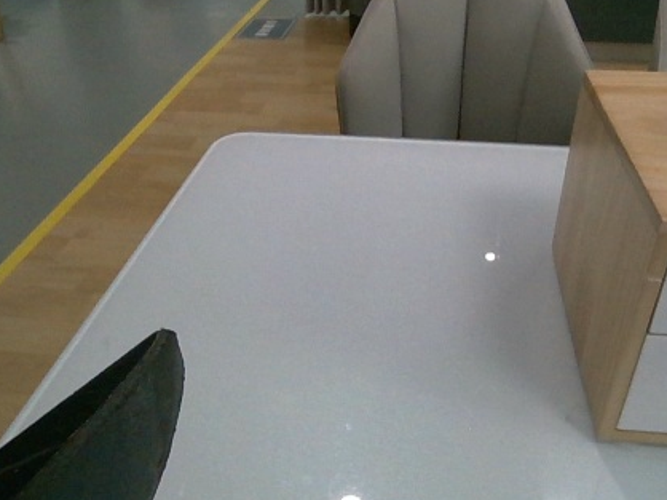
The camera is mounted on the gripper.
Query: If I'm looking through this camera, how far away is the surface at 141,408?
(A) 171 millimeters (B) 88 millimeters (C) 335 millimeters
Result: B
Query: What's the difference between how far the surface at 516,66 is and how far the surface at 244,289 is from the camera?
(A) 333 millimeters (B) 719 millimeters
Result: A
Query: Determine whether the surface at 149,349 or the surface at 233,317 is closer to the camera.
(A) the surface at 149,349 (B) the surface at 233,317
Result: A
